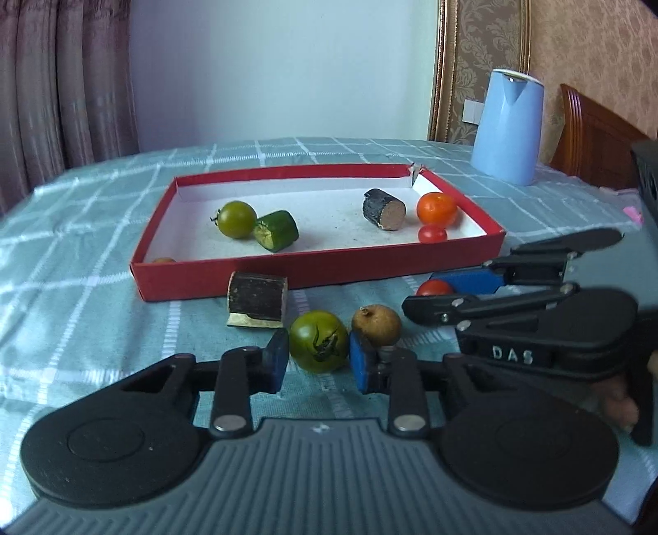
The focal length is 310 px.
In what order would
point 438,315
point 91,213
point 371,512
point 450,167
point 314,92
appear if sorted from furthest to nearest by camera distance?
point 314,92 > point 450,167 > point 91,213 > point 438,315 > point 371,512

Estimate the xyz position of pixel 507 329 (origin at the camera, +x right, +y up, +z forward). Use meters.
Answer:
(0.083, -0.030, 0.116)

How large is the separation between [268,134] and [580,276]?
120.4 cm

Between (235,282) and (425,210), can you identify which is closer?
(235,282)

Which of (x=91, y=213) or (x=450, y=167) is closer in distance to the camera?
(x=91, y=213)

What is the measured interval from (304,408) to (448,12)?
123.0 cm

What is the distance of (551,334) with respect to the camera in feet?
0.302

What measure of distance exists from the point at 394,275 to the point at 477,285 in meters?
0.069

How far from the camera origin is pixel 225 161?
19.18 inches

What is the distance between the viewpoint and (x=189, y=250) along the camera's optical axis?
0.258 metres

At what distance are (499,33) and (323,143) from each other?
0.918 m

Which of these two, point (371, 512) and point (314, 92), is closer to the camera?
point (371, 512)

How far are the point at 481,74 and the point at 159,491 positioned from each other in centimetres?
128.8

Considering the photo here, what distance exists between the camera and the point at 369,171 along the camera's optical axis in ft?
1.271

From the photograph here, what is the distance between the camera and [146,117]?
106.5 cm

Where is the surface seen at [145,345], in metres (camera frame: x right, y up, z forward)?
(-0.113, -0.054, 0.169)

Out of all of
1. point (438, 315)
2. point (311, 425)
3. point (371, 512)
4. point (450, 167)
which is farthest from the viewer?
point (450, 167)

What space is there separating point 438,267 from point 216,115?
1.159 meters

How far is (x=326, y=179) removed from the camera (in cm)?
37.7

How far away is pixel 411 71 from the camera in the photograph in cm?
98.8

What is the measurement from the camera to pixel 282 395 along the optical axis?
0.150m

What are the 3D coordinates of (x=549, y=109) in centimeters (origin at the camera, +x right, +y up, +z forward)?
(99.3, 65.9, 93.4)

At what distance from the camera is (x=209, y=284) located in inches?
7.88
